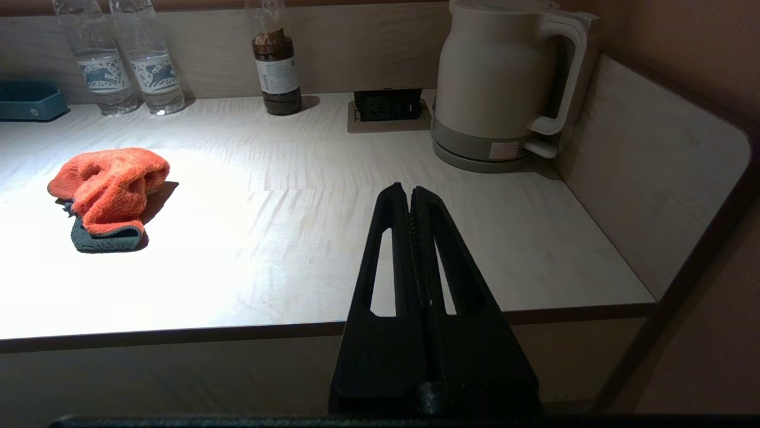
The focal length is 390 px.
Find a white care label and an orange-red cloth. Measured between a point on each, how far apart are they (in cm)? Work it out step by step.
White care label: at (278, 78), depth: about 61.6 cm
Orange-red cloth: at (107, 179), depth: about 41.0 cm
Difference across the image: about 22.3 cm
Depth difference = 61.6 - 41.0 = 20.6 cm
Total distance = sqrt(difference across the image^2 + depth difference^2) = sqrt(22.3^2 + 20.6^2) = 30.4 cm
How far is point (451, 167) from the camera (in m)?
0.512
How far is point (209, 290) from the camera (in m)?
0.353
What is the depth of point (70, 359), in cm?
32.9
